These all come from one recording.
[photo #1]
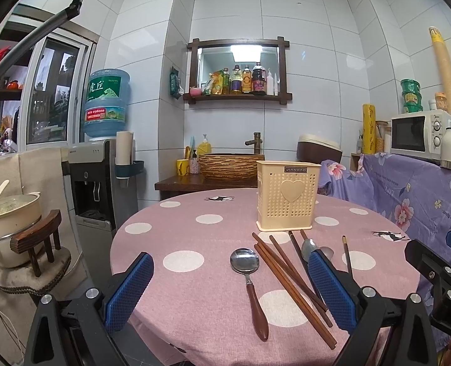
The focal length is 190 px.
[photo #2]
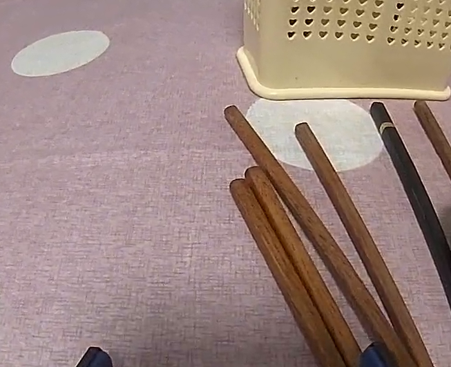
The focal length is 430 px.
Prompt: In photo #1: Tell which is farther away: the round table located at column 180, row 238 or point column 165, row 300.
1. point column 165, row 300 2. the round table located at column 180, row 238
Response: 2

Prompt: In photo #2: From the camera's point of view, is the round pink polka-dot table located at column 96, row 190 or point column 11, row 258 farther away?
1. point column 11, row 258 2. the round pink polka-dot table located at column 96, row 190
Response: 2

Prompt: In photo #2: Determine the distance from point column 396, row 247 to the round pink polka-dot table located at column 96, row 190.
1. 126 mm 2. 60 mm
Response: 1

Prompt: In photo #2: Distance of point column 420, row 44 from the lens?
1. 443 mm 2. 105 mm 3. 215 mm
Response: 3

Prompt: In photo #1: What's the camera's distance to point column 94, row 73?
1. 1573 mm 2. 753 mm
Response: 2

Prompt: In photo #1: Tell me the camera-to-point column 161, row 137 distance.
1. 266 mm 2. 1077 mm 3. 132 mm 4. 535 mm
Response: 2

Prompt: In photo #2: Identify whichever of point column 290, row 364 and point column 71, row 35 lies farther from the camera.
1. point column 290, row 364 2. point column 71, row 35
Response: 2

